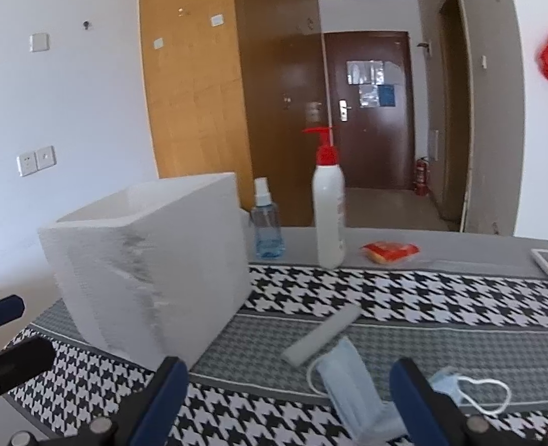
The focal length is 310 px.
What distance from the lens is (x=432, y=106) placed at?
293.9 cm

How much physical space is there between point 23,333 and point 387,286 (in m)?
0.572

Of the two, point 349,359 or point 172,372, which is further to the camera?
point 349,359

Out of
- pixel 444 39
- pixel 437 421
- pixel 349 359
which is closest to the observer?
pixel 437 421

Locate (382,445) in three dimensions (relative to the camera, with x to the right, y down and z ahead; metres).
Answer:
(0.080, 0.160, 0.176)

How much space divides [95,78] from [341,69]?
9.913ft

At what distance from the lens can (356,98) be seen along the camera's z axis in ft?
11.574

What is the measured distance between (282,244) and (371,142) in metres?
3.516

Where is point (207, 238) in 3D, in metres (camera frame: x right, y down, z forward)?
(-0.067, 0.015, 0.307)

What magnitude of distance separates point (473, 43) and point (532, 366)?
2.018 m

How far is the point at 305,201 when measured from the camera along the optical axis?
258.4cm

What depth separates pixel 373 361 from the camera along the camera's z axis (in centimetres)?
26.2

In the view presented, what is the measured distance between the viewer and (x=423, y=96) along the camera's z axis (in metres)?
3.245

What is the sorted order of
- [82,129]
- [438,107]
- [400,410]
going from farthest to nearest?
[438,107], [82,129], [400,410]

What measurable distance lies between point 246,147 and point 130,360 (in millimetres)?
1334

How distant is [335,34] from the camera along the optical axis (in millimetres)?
3309

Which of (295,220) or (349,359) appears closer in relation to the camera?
(349,359)

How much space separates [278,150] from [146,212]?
5.770 ft

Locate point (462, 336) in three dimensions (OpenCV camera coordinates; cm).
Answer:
(20.1, 11.3, 27.0)

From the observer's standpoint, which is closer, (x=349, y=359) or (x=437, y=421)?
(x=437, y=421)

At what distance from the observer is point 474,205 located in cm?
174.0

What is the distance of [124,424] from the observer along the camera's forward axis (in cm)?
6.5

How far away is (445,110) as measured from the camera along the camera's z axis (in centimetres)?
234.4
